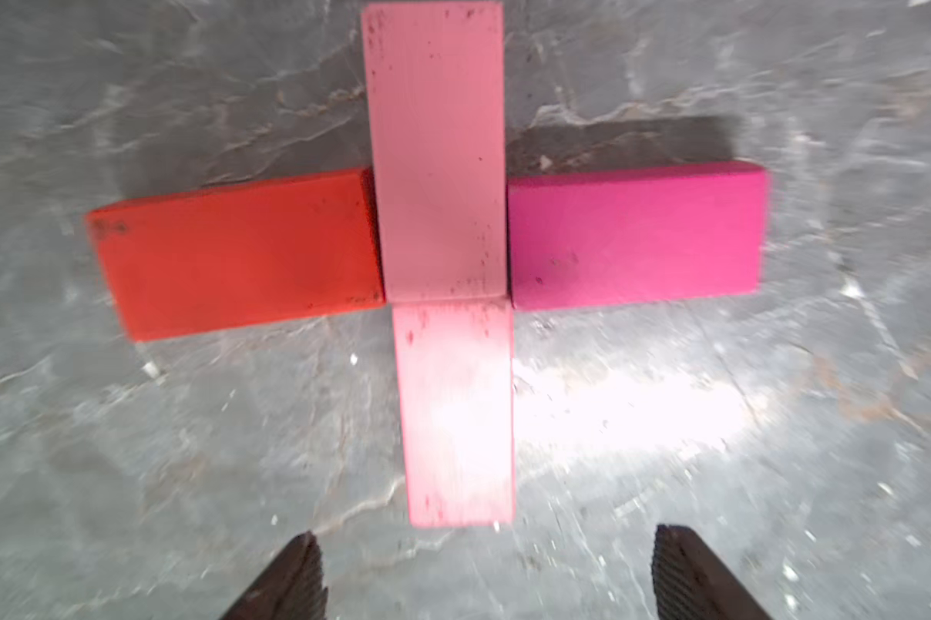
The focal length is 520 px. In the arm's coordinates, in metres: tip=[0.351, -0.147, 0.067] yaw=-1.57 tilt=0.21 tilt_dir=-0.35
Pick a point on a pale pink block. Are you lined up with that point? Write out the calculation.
Pale pink block: at (455, 410)
Spot straight below the gripper: (480, 442)
Gap right in the picture ≈ -0.006 m
Gap up in the picture ≈ 0.009 m
Picture right, in the arm's axes = (cos(yaw), sin(yaw)) = (cos(-1.57), sin(-1.57)) = (0.001, -1.000)
Picture up, in the arm's axes = (-sin(yaw), cos(yaw)) = (1.000, 0.001)
Move = gap right × picture right + gap up × picture up = -0.006 × (0.001, -1.000) + 0.009 × (1.000, 0.001) = (0.009, 0.006) m
Goal = tip + move = (0.351, -0.147) + (0.009, 0.006) = (0.360, -0.141) m
Distance to move = √(0.009² + 0.006²) = 0.011 m
Lined up (within 0.02 m)? 0.011 < 0.02, so yes
